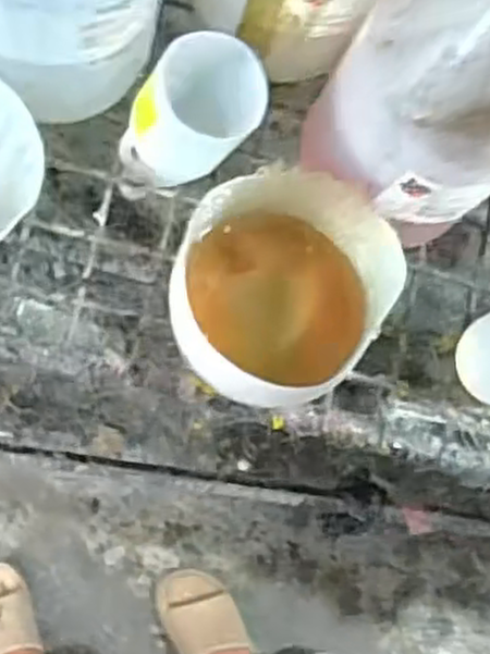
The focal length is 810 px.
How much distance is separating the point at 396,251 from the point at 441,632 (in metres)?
1.031

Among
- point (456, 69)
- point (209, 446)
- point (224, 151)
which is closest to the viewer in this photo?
point (456, 69)

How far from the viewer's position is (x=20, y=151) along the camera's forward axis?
2.048ft

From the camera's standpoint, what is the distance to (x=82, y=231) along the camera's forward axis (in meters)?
0.705

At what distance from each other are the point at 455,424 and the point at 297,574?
797mm

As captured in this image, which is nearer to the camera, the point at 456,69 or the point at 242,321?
the point at 456,69

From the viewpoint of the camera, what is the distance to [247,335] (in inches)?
26.85

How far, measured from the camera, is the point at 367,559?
4.801 feet

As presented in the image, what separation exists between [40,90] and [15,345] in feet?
0.643

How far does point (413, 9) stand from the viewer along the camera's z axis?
0.568m

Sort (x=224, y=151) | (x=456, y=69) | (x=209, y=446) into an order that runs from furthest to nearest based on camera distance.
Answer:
(x=209, y=446), (x=224, y=151), (x=456, y=69)

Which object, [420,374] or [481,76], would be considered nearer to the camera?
[481,76]

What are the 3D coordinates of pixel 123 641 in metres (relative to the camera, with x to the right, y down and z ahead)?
(-0.207, 0.541, 1.316)

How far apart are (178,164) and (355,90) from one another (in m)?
0.142

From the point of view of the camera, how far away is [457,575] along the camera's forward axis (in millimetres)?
1484

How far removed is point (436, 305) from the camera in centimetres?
76.2

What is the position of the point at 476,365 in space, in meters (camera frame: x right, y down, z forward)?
(0.188, 0.035, 0.694)

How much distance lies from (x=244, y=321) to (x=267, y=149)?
0.172 meters

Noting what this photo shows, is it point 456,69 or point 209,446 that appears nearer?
point 456,69

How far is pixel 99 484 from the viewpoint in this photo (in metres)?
1.381

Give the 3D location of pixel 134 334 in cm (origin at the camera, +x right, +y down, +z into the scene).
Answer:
(-9.3, 0.8, 68.1)

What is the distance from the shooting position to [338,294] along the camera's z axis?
0.719 metres

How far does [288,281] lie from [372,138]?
139 millimetres
